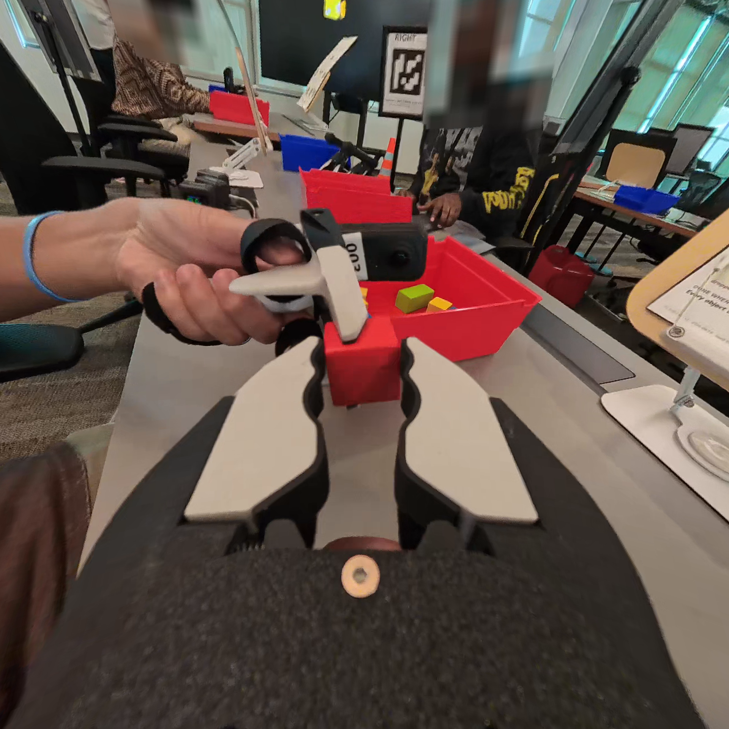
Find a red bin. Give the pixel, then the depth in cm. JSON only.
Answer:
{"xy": [493, 315], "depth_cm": 37.7}

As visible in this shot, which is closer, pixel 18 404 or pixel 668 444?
pixel 668 444

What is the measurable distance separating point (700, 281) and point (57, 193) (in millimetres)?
1436

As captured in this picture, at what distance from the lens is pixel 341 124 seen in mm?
3630

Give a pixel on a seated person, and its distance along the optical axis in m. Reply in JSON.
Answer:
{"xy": [485, 185], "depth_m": 1.032}

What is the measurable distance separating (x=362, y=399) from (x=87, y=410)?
4.285ft

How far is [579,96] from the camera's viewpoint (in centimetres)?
468.4

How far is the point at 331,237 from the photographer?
0.526ft

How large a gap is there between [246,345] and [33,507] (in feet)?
0.817

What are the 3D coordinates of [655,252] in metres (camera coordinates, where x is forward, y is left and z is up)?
(2.171, -2.066, 0.794)

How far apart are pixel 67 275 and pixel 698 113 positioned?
26.557 ft

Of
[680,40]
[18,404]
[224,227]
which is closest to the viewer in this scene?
[224,227]

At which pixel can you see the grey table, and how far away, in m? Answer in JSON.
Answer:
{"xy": [566, 410], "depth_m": 0.399}

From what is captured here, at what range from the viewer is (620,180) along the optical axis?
216.4 centimetres

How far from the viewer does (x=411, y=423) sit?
3.28 inches

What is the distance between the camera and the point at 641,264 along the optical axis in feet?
11.179

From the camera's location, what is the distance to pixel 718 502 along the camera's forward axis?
0.322m

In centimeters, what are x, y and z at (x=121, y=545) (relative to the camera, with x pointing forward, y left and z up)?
(5.6, 4.5, -3.3)

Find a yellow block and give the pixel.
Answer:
(438, 304)

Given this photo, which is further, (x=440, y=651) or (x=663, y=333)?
(x=663, y=333)

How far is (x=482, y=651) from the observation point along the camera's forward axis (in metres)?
0.042

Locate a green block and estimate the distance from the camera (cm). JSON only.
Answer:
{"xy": [414, 297], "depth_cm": 49.4}

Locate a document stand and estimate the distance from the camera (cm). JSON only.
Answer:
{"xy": [678, 315], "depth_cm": 32.6}
